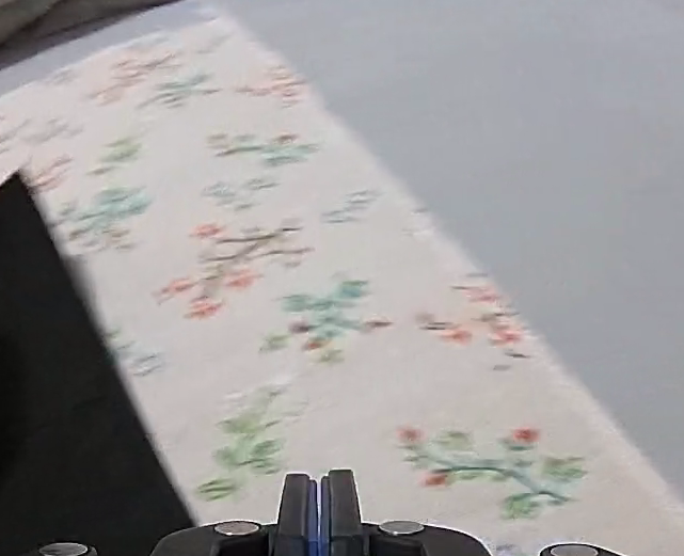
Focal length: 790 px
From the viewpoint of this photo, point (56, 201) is 35 cm away.
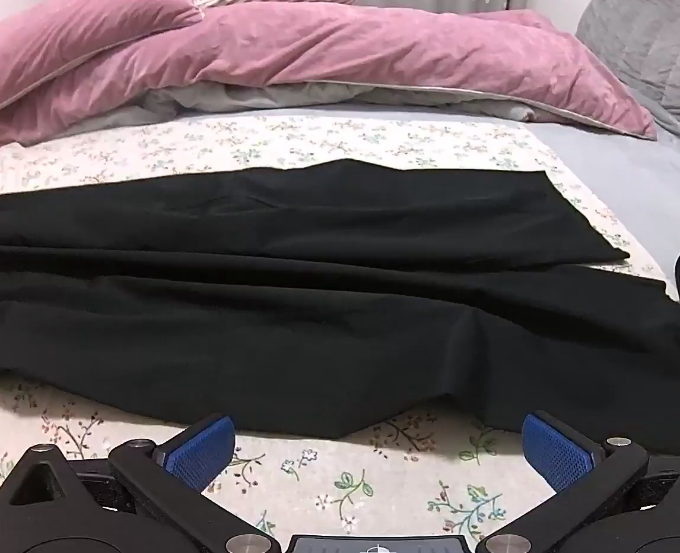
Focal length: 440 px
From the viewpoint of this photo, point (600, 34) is 121 cm away.
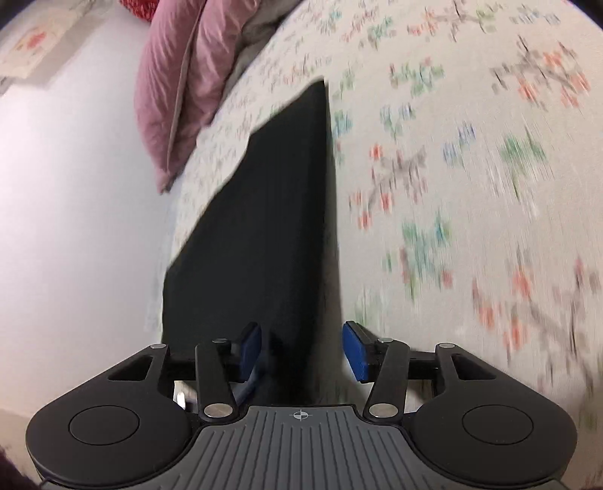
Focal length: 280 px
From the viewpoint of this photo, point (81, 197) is 105 cm away.
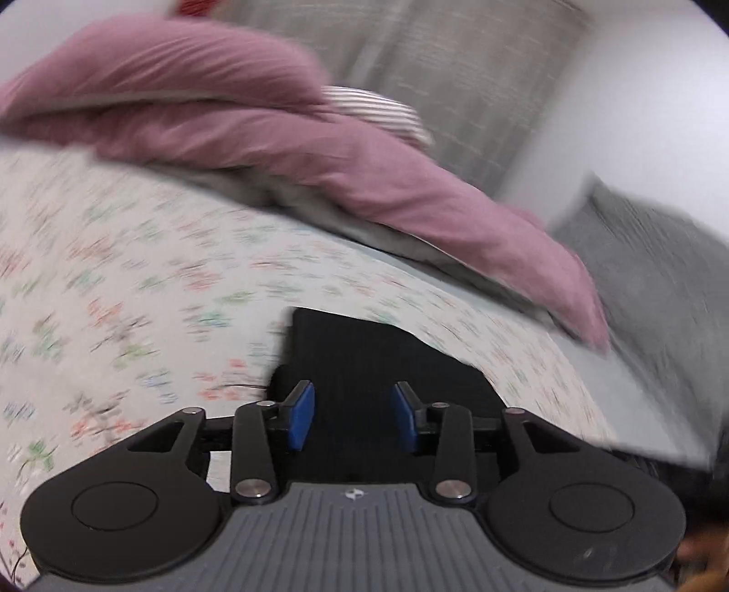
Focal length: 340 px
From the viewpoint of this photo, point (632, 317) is 92 cm away.
